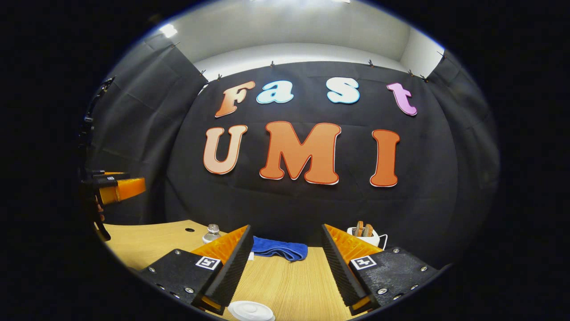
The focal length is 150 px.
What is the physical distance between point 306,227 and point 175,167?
93.3cm

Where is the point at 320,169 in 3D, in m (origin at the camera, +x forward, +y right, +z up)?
(0.577, 0.142, -0.024)

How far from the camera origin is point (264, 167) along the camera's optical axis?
0.64m

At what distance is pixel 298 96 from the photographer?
0.68 meters

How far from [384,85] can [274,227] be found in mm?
1067

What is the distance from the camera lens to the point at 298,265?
397 mm

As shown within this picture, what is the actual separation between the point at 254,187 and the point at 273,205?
0.13 m

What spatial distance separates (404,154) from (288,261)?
0.70 metres

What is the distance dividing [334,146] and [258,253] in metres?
0.60

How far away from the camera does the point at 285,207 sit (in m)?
0.60

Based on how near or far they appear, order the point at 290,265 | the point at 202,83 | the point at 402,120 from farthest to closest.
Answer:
1. the point at 202,83
2. the point at 402,120
3. the point at 290,265

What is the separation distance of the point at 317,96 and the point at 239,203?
0.73 m

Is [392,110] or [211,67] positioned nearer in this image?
[392,110]

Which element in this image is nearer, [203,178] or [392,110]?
[392,110]

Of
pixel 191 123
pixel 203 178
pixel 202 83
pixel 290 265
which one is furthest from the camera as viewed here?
pixel 202 83

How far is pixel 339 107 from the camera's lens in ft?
1.96

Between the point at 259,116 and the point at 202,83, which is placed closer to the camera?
the point at 259,116

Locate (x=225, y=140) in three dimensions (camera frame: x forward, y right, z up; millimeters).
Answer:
(709, -332, 144)

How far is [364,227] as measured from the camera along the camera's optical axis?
1.622 ft

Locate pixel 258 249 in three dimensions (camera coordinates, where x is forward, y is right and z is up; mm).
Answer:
(488, -116, -407)

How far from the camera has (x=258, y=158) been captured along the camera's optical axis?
65.3 cm

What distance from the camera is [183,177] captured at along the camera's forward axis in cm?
72.8

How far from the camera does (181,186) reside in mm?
719
